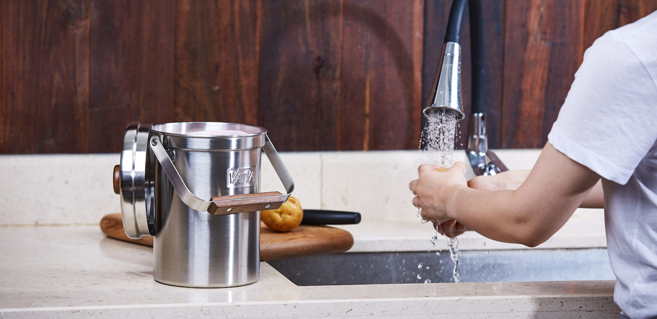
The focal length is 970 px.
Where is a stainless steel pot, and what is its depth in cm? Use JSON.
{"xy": [198, 198], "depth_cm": 139.2}
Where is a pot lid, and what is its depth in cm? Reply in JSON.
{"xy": [137, 182], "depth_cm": 143.6}
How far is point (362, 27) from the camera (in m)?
2.09
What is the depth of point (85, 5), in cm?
195.8
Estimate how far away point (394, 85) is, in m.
2.12
